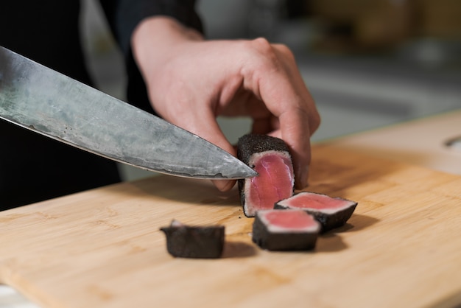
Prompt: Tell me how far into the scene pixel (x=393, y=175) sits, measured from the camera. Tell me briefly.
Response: 660 mm or so.

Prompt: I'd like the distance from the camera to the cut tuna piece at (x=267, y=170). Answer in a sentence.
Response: I'd estimate 591 mm.

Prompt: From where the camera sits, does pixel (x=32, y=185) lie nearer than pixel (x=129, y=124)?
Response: No

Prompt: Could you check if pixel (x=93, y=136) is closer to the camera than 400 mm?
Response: No

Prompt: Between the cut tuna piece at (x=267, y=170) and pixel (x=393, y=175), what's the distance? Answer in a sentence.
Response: They're about 114 mm apart.

